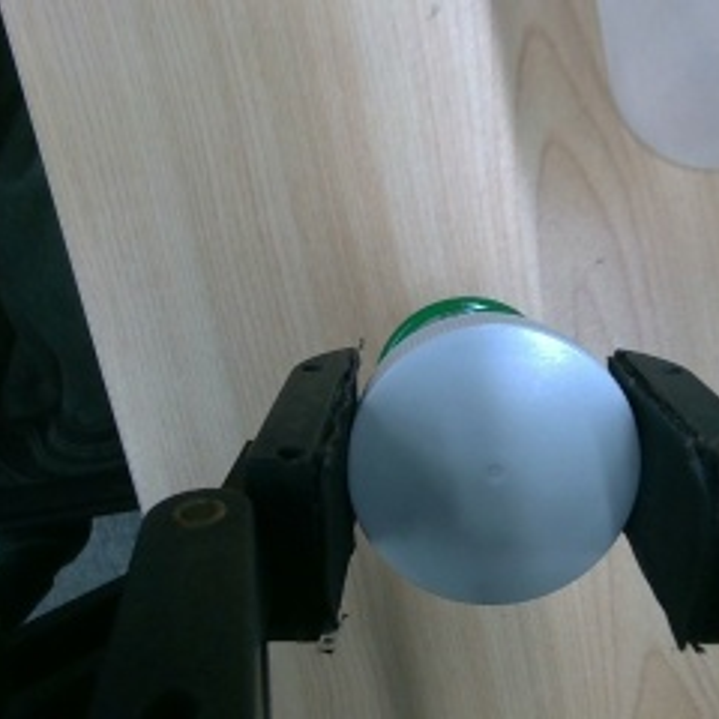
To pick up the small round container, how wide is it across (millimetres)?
39 mm
